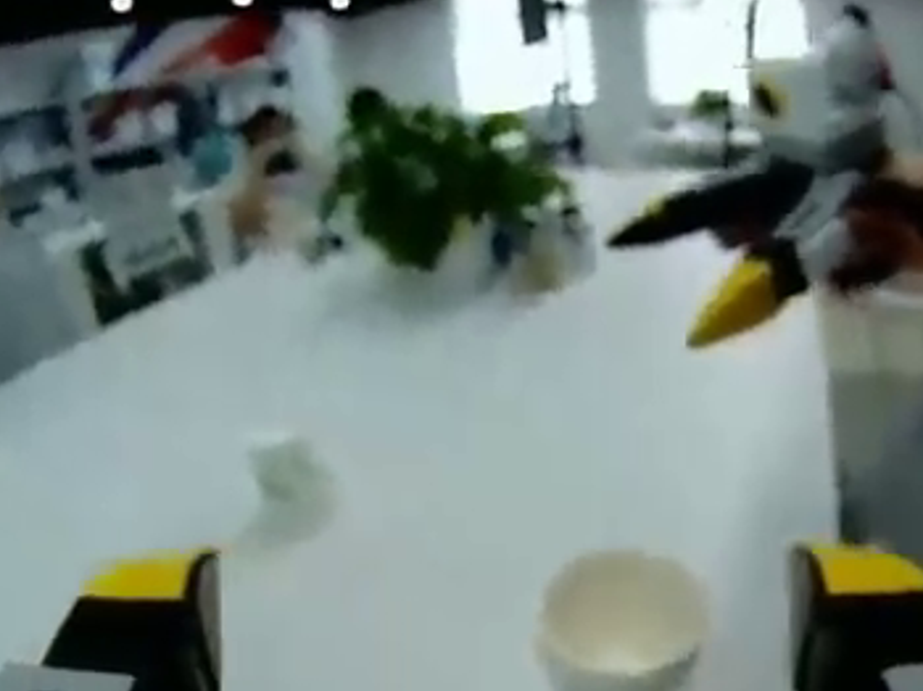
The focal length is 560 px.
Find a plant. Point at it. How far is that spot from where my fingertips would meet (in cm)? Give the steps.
Where the fingertips would meet: at (480, 534), depth ~ 12.4 cm
Plant: at (423, 175), depth ~ 76.3 cm
Ahead = object depth - fingertip depth = 76.3 - 12.4 = 63.9 cm
Right of the fingertips ~ -9.3 cm
Down from the fingertips ~ -24.8 cm
Straight-line distance = sqrt(ahead**2 + right**2 + down**2) = sqrt(63.9**2 + (-9.3)**2 + (-24.8)**2) = 69.2 cm
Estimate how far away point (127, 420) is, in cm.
60.1
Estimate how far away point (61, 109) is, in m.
3.63
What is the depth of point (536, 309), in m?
0.82
